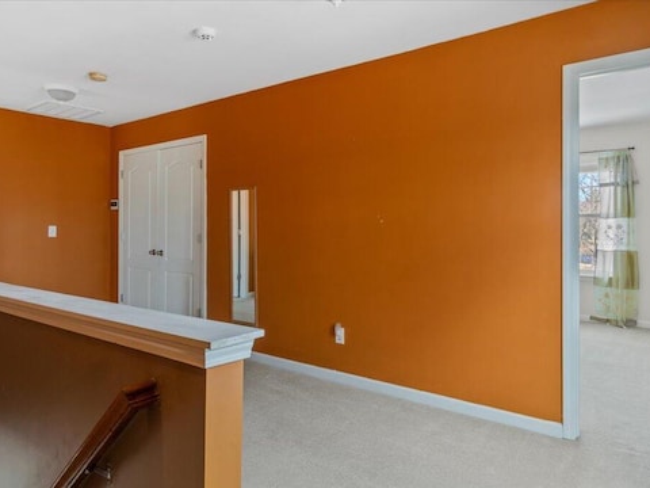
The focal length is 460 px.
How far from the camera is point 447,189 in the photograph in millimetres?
3032

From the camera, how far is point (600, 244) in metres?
5.71

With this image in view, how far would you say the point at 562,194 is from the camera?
2.60 metres

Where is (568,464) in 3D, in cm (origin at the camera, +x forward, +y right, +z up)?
(234, 122, -111)

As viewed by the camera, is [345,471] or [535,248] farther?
[535,248]

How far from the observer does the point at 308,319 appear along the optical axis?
3.77 metres

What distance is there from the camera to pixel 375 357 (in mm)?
3373

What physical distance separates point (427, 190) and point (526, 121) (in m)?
0.73

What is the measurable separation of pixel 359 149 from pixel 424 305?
123cm

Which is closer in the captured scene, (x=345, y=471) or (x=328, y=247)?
(x=345, y=471)

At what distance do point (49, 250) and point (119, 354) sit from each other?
4.45 m

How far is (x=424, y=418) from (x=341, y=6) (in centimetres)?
247

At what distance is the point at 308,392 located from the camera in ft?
11.0

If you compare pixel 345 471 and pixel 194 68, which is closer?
pixel 345 471

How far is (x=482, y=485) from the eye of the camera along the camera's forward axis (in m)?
2.14

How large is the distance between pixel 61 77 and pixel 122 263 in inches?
93.0

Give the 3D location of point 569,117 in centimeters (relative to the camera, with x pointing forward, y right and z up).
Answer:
(257, 135, 70)

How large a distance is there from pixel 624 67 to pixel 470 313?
1.60 m

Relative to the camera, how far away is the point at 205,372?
1.11 m

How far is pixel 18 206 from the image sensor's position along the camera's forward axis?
4.83m

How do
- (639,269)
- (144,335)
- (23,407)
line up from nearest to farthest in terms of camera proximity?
(144,335)
(23,407)
(639,269)

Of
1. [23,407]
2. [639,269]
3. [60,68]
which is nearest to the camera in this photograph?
[23,407]

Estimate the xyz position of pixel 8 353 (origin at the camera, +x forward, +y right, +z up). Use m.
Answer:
(1.94, -1.33, -0.46)
